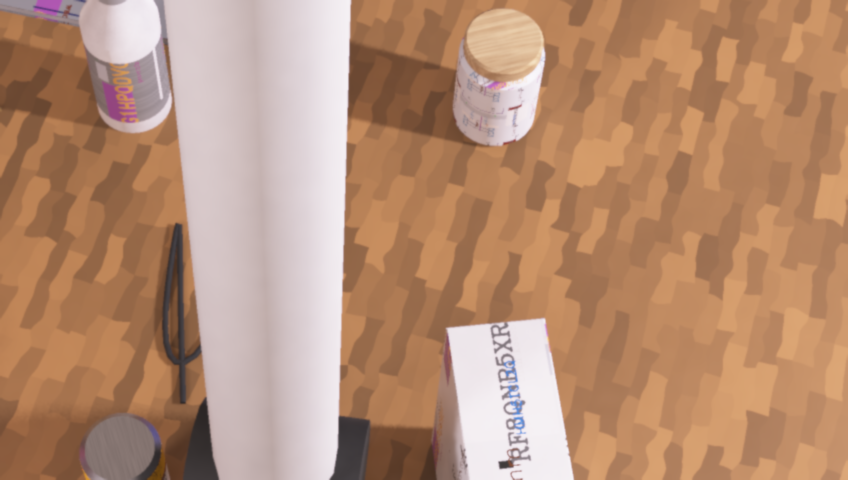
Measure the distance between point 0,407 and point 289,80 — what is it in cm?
66.5

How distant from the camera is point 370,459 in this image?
1269 millimetres

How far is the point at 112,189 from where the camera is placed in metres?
1.366

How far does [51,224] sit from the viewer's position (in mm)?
1349

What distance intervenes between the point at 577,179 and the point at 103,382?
0.405m

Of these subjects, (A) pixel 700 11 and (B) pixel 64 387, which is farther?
(A) pixel 700 11

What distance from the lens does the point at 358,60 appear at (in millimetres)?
1434

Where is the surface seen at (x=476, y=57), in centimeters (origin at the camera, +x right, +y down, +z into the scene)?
(4.0, -13.8, 131.1)

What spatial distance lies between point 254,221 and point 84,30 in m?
0.570

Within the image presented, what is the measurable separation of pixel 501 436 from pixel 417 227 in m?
0.322

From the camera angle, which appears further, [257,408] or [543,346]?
[543,346]

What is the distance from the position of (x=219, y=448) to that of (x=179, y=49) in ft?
1.196

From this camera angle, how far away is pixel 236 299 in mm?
835

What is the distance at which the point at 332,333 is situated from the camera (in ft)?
2.951

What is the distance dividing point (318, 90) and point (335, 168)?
7.2cm

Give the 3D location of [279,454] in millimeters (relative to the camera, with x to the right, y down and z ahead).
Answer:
(-81, 120, 974)

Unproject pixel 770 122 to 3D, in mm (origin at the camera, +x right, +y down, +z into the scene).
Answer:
(284, -96, 1423)

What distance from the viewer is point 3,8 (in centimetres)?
144.0

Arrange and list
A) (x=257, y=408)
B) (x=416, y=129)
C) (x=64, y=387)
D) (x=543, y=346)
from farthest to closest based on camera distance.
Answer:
(x=416, y=129), (x=64, y=387), (x=543, y=346), (x=257, y=408)

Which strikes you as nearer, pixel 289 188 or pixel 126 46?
pixel 289 188

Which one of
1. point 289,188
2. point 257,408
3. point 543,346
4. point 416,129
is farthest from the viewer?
point 416,129

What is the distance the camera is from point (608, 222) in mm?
1372

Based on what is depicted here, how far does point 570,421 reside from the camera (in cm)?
129.0
